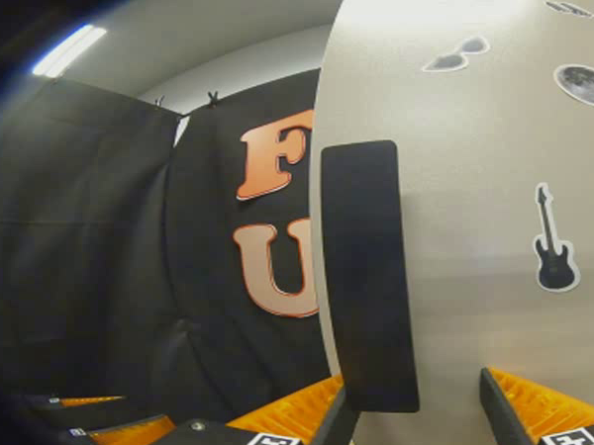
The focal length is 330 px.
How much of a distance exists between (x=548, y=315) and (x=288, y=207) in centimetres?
81.4

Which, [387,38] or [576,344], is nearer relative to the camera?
[576,344]

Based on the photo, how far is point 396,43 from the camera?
0.164m

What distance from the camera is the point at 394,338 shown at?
0.104 metres

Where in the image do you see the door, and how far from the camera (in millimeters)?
(573, 364), 92 millimeters

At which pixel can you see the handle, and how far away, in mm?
(367,283), 109 mm

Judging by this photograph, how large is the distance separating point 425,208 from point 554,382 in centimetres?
12.2

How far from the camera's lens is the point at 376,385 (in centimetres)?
10.5

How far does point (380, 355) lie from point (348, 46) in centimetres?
20.0

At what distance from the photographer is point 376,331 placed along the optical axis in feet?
0.351

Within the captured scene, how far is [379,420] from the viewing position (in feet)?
0.423

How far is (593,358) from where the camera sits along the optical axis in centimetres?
8.7

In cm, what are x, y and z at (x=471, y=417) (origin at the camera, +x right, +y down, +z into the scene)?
(7.7, 11.2, 11.0)

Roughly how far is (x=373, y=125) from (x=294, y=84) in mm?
943

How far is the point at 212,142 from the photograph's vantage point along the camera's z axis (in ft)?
3.289

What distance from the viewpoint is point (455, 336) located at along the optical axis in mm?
122

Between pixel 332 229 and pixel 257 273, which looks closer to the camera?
pixel 332 229

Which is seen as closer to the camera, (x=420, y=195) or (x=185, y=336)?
(x=420, y=195)

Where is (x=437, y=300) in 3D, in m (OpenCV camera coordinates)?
(0.062, 0.040, 0.128)
